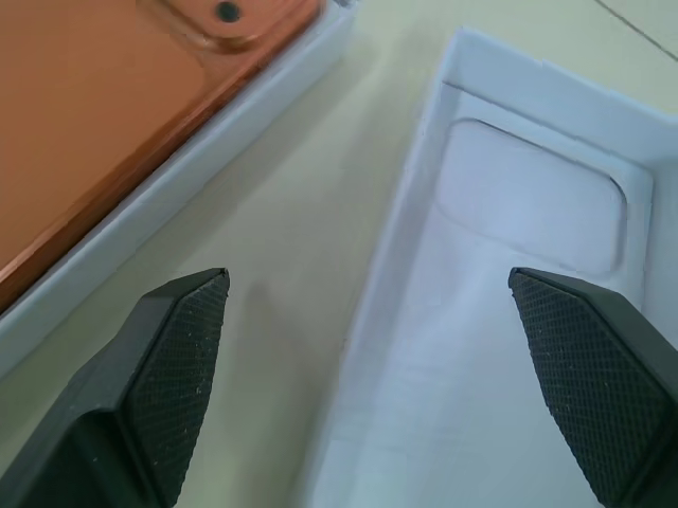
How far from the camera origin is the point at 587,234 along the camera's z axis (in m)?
0.149

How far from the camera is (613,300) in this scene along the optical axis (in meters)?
0.074

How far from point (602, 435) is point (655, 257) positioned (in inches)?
4.52

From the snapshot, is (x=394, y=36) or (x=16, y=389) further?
(x=394, y=36)

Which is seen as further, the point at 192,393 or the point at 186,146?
the point at 186,146

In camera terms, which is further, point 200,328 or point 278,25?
point 278,25

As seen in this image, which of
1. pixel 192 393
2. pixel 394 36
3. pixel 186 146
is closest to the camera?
pixel 192 393

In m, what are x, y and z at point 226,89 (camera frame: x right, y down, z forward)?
(-0.029, -0.044, 0.112)

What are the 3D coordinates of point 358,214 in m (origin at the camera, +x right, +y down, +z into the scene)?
(0.008, -0.012, 0.130)

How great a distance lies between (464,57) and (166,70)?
9.9 cm

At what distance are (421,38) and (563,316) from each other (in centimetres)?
12.8

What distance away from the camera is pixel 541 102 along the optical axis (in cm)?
15.1

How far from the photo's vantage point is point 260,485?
101 mm

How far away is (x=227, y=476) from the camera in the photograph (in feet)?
0.328

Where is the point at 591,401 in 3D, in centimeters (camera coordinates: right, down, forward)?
(4.4, 2.5, 7.0)

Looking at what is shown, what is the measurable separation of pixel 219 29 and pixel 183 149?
1.43 inches

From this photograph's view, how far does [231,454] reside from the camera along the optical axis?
10.2 centimetres

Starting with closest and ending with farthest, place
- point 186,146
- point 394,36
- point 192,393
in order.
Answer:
point 192,393 → point 186,146 → point 394,36

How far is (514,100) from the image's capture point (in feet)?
0.505

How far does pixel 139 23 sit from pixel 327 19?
2.18 inches

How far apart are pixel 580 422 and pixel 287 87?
0.115 meters

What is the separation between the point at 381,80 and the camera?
15.1 centimetres

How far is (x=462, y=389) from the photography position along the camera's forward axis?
4.71 inches
